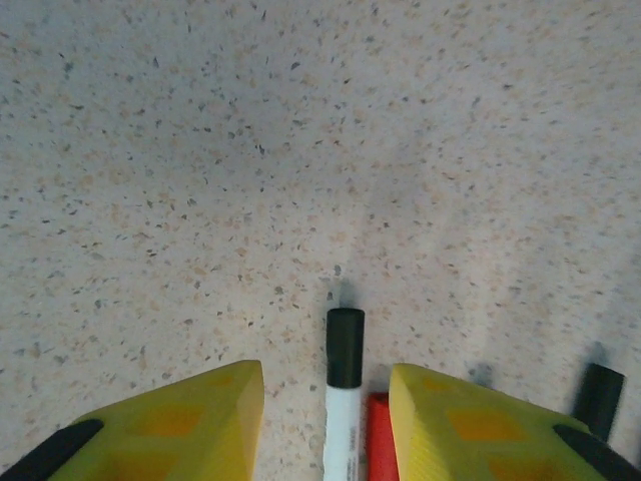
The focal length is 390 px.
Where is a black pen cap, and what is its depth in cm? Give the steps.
Location: (346, 347)
Endpoints: (343, 388), (346, 308)
Apparent size = sqrt((346 - 343)**2 + (388 - 308)**2) = 80 px
True size ~ 3.2 cm
Distance from the camera = focal length * true size / apparent size = 390 * 3.2 / 80 = 15.6 cm
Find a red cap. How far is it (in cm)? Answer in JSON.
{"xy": [378, 439], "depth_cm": 16.0}
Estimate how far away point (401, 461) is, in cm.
8.2
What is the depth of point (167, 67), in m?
0.163
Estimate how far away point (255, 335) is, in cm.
16.5
